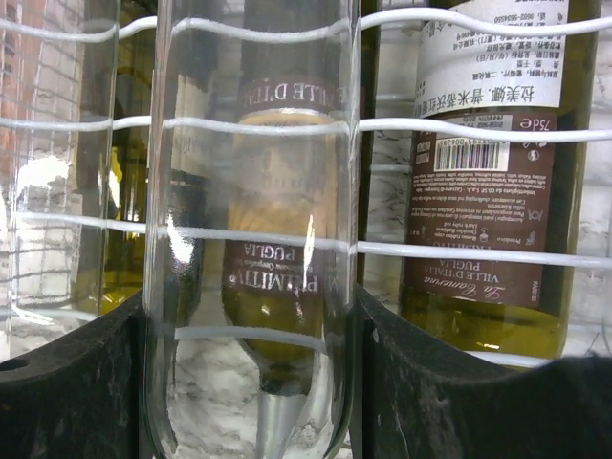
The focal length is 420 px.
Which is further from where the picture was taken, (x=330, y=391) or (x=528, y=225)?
(x=528, y=225)

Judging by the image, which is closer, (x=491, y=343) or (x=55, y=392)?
(x=55, y=392)

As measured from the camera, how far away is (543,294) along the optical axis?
17.3 centimetres

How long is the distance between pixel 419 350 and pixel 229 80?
0.252ft

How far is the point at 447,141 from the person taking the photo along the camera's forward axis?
183 mm

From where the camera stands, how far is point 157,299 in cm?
10.9

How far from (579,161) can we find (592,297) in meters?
0.105

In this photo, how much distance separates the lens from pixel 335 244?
106mm

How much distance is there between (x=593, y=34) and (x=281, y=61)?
14.8 cm

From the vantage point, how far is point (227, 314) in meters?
0.099

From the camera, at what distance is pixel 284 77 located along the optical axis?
0.343ft

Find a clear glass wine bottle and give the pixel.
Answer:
[251,191]

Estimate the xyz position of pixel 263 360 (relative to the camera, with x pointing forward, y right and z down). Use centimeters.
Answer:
(10.0, -1.0, 3.2)

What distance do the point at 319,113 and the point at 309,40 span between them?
0.019 meters

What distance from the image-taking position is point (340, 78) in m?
0.112

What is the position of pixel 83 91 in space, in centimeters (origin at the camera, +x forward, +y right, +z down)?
(17.3, -9.7, -6.1)

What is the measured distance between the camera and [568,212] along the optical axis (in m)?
0.176

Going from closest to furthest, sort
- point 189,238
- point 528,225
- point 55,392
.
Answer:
point 55,392
point 189,238
point 528,225
